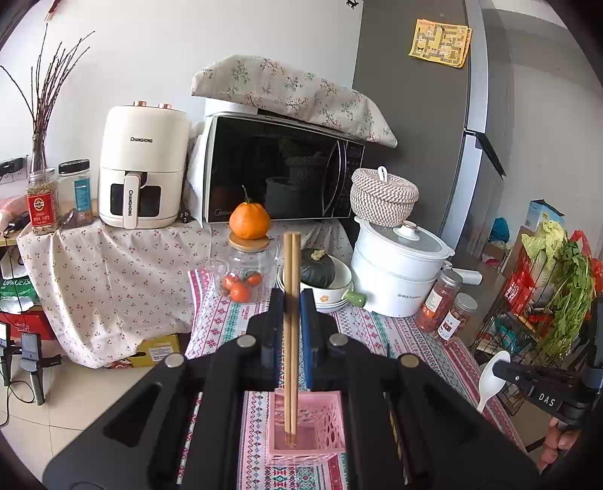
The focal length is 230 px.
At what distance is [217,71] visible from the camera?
32.8 centimetres

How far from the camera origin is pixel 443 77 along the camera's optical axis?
498 mm

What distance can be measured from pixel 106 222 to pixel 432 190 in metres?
0.919

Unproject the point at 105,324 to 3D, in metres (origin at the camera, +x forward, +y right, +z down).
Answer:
(0.412, -0.467, 0.220)

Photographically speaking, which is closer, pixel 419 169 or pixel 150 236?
pixel 150 236

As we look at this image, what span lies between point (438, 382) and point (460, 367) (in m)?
0.471

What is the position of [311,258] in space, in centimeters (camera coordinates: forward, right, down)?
(46.6, 4.0, 4.3)

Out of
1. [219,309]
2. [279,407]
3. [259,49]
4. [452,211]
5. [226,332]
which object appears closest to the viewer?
[279,407]

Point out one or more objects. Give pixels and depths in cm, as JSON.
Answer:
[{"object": "pink basket", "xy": [324, 426], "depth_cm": 20.0}]

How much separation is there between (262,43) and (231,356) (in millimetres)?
928

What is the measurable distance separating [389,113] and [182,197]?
0.757 metres

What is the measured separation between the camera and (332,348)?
0.077 meters

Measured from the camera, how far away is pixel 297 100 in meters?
0.456

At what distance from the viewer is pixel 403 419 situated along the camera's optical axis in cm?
4.7

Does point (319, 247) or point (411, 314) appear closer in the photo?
point (411, 314)

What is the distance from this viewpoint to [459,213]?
557mm

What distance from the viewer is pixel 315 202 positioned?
64.9cm

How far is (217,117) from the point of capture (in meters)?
0.409
